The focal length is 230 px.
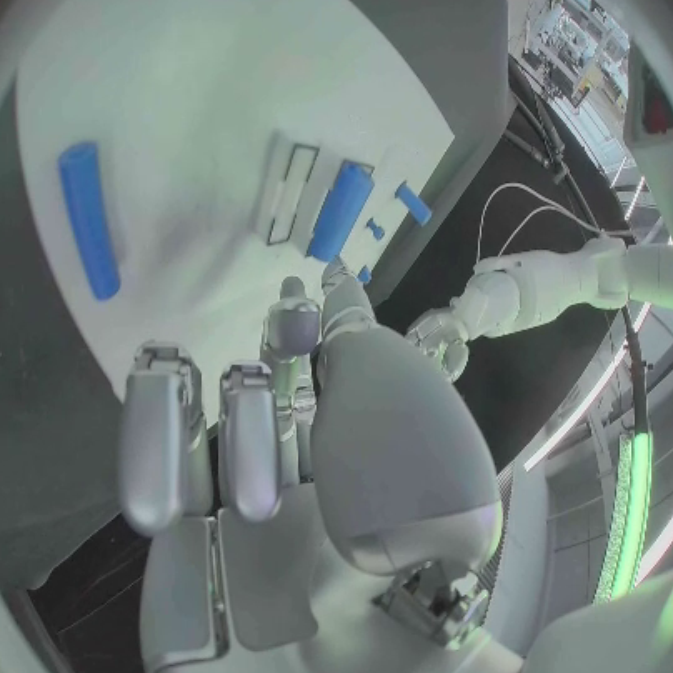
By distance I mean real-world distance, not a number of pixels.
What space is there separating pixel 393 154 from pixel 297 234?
12.0cm

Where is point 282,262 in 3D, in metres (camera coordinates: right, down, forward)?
(-0.045, -0.050, 0.180)

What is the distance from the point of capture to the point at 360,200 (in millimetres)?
141

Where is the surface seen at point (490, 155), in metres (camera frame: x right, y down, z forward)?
(0.462, -0.439, 0.500)

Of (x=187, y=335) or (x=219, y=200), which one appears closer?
(x=219, y=200)

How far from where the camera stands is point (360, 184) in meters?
0.132

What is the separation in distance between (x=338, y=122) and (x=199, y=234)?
0.323ft

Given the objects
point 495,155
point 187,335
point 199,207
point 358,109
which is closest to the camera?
point 199,207

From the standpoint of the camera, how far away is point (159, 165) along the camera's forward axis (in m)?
0.063

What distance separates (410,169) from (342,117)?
0.473 feet

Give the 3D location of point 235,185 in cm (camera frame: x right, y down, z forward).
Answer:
(-5.2, -6.3, 10.0)

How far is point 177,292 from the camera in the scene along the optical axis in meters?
0.112

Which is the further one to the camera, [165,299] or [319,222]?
[319,222]

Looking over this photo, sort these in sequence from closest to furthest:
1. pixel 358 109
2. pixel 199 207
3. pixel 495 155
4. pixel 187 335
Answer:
pixel 199 207 → pixel 358 109 → pixel 187 335 → pixel 495 155

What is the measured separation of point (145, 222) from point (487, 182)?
790mm

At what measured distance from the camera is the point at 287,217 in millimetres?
130

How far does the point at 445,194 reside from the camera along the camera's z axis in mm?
435

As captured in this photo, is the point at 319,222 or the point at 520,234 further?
the point at 520,234

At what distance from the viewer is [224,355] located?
0.203m

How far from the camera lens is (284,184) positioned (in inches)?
4.29

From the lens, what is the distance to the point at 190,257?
0.106 meters

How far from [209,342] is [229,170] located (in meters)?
0.118
